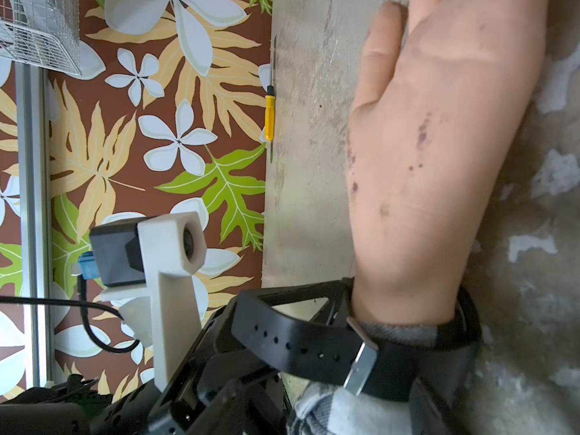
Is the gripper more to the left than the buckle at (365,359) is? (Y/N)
Y
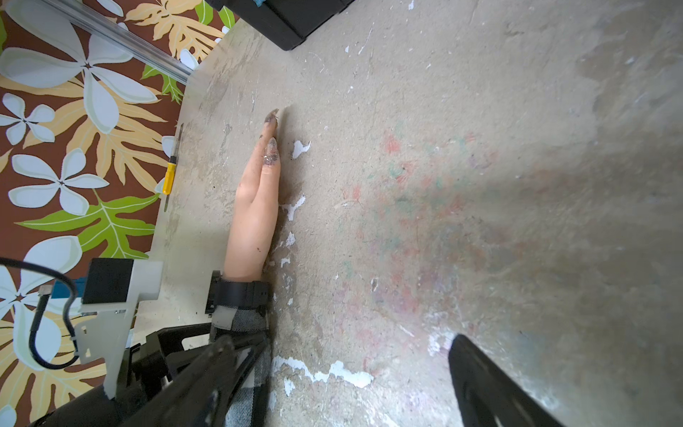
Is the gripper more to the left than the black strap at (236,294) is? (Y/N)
N
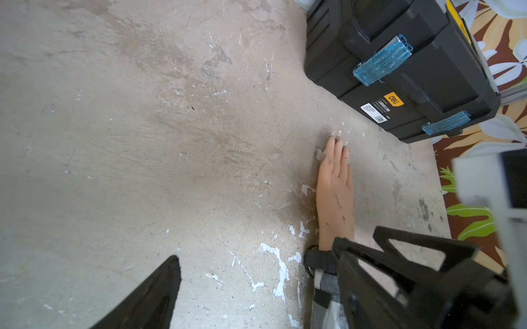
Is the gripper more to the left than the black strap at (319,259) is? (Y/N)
Y
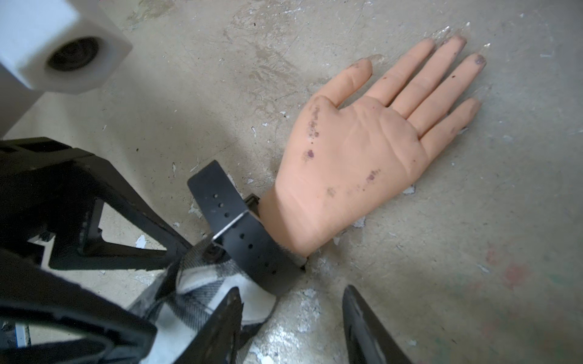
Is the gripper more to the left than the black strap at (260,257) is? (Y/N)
N
